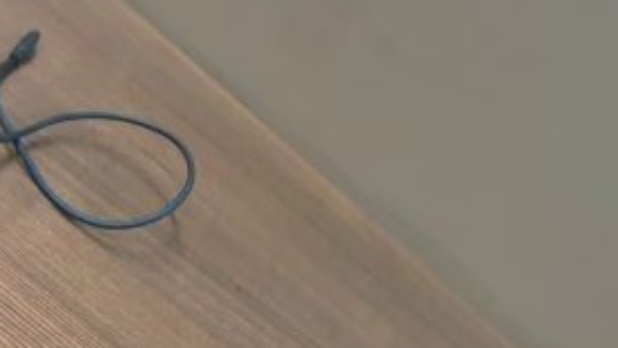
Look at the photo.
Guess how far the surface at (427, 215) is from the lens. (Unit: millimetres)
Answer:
658 millimetres.
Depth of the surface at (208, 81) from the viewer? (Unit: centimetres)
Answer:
Approximately 60.2 centimetres.
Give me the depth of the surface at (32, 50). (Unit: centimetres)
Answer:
Roughly 43.9 centimetres from the viewpoint.
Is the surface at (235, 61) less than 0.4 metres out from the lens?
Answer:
no
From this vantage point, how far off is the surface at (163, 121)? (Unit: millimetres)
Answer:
The surface at (163, 121) sits about 501 millimetres away.
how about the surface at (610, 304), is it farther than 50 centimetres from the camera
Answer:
yes
